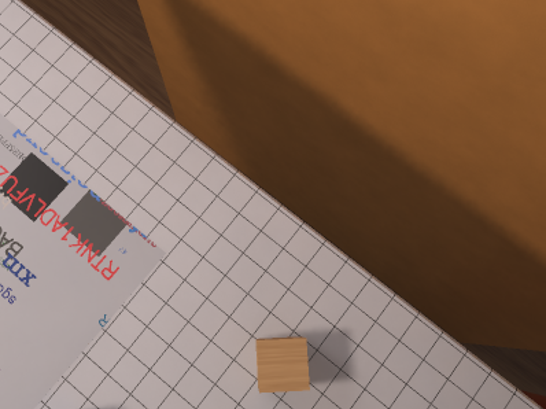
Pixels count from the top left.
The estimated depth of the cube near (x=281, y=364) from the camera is 0.398 m.
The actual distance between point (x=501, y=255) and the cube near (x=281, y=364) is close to 0.428 m.
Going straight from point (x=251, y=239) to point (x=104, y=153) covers 0.128 m.
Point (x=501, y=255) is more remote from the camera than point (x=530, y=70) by 0.320 m.
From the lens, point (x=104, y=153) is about 0.450 m away.
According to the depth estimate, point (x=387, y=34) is 0.489 m from the camera.
